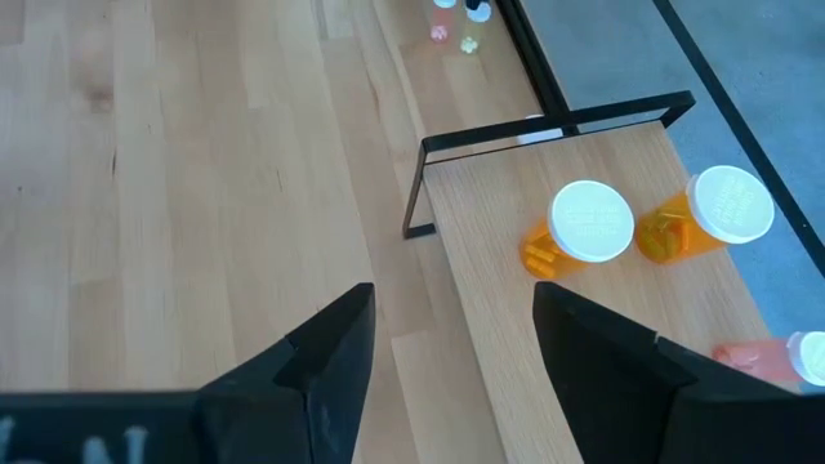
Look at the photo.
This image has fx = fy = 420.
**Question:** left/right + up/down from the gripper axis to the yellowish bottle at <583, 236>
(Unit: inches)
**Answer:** 3.2 inches right and 1.0 inches down

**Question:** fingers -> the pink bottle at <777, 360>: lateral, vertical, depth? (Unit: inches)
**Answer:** 7.7 inches right, 3.7 inches down and 3.7 inches forward

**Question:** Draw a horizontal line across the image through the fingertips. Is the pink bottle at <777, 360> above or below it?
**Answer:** below

